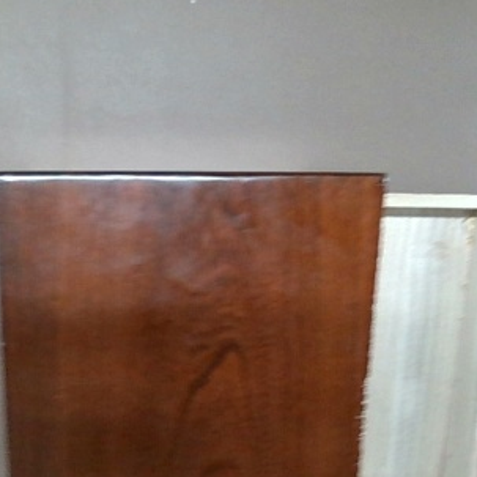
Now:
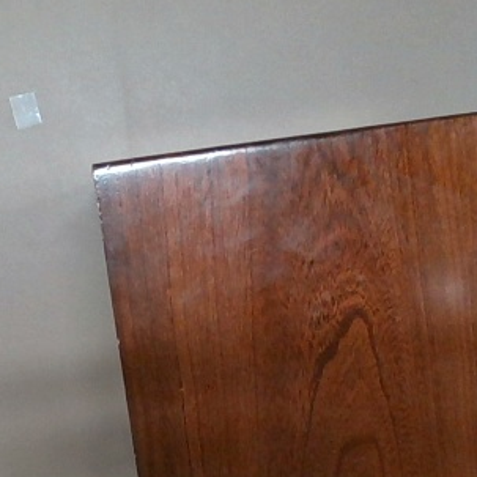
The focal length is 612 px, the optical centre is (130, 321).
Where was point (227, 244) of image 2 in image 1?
[115, 266]
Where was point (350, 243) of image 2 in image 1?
[233, 280]
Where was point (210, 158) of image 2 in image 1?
[109, 181]
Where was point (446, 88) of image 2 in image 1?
[378, 132]
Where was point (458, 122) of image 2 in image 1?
[349, 180]
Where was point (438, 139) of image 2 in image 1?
[328, 194]
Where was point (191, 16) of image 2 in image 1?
[140, 25]
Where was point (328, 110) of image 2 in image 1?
[262, 137]
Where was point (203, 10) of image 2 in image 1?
[153, 20]
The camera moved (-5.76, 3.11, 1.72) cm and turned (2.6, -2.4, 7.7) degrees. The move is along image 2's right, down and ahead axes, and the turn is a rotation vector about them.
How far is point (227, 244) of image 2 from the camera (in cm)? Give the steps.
Match in image 1: (115, 266)
Lens distortion: small
With the camera's turn undone = (115, 266) rotated by (-2.6, 2.4, -7.7) degrees = (135, 295)
Shift in x = 135 - 227 = -92 px
Pixels from centre = 135 - 130 = 5 px
Depth = (focal length * move right - pixels from centre * move ahead) / shift = (612 * (-5.76) - 5 * 1.72) / (-92) = (-3525.12 - 8.6) / (-92) = -3533.72 / (-92) = 38.4 cm
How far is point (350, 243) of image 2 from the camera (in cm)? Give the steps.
Match in image 1: (233, 280)
Lens distortion: small
With the camera's turn undone = (233, 280) rotated by (-2.6, 2.4, -7.7) degrees = (255, 292)
Shift in x = 255 - 350 = -95 px
Pixels from centre = 255 - 130 = 125 px
Depth = (focal length * move right - pixels from centre * move ahead) / shift = (612 * (-5.76) - 125 * 1.72) / (-95) = (-3525.12 - 215) / (-95) = -3740.12 / (-95) = 39.4 cm
